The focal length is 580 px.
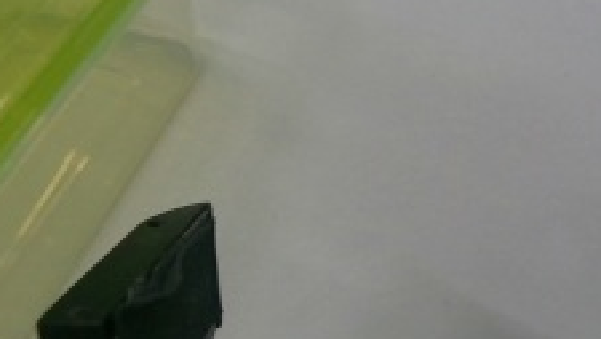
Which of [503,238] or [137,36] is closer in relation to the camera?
[503,238]

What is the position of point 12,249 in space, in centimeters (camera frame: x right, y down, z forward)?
(-7.6, 2.2, 16.6)

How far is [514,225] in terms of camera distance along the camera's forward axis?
5.63 inches

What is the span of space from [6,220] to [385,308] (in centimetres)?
10.9

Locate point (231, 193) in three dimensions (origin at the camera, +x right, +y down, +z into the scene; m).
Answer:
(-0.018, 0.007, 0.164)

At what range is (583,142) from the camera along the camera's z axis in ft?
0.503

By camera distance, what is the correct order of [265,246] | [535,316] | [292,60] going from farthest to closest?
[292,60] > [265,246] > [535,316]

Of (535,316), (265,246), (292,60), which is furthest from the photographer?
(292,60)

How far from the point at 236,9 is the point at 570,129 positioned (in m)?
0.118

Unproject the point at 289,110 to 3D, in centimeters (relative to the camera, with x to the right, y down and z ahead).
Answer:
(-0.2, -1.7, 17.8)

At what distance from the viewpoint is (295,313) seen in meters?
0.140

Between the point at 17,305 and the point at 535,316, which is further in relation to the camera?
the point at 17,305

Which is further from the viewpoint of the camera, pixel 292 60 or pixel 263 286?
pixel 292 60

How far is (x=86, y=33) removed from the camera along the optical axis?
13.5 cm

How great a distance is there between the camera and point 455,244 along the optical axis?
0.143m

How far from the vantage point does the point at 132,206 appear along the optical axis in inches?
6.59

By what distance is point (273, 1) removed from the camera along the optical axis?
8.17 inches

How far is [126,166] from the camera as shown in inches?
6.91

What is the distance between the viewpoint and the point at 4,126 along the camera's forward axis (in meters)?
0.123

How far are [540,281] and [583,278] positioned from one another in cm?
1.0

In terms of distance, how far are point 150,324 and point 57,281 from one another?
0.095 m

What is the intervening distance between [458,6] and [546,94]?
0.151ft
